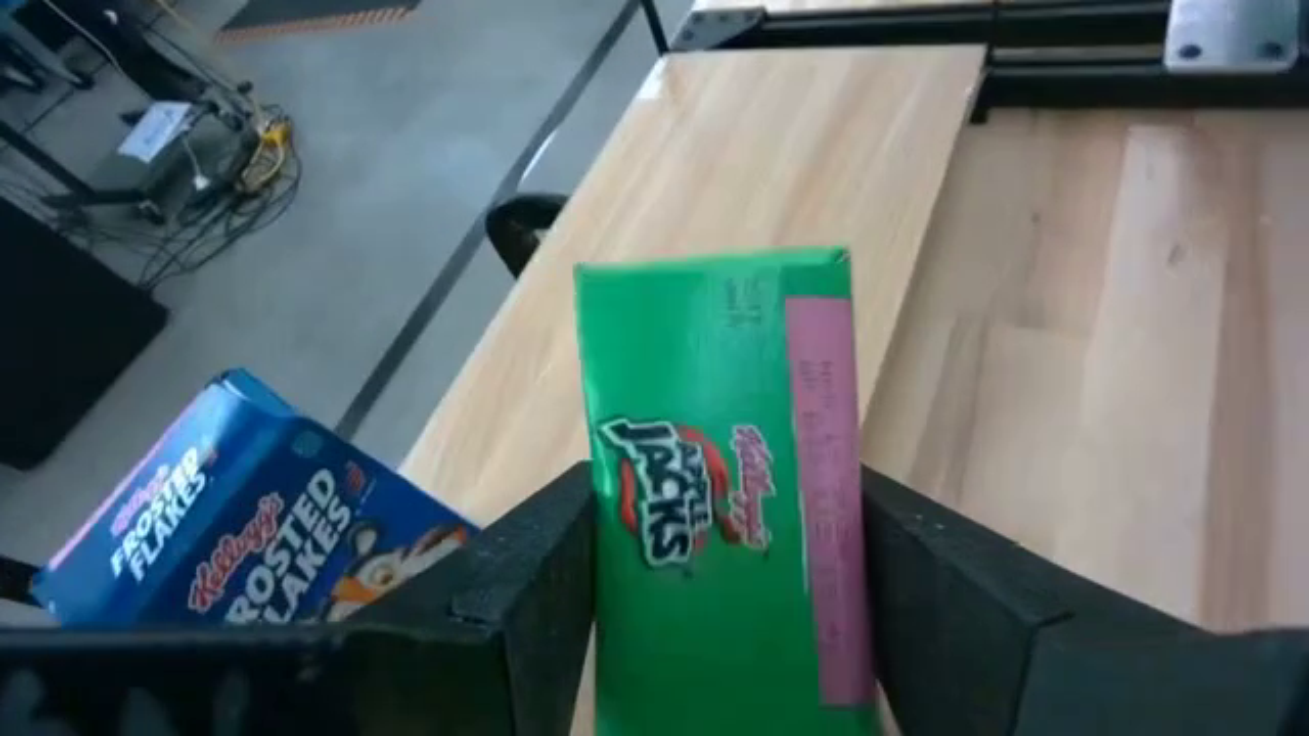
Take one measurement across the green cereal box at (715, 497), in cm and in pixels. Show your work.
True size ≈ 3.4 cm
Edges: (600, 503), (857, 490)
Size in pixels = √((857 − 600)² + (503 − 490)²) = 257 px
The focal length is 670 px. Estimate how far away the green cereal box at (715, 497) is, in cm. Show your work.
Depth = focal length × true size ÷ size in pixels = 670 × 3.4 ÷ 257 = 8.9 cm
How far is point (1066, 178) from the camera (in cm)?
33.4
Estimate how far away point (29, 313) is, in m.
1.843
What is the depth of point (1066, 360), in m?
0.284
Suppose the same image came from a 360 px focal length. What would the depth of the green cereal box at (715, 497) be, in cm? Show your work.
Depth = focal length × true size ÷ size in pixels = 360 × 3.4 ÷ 257 = 4.8 cm
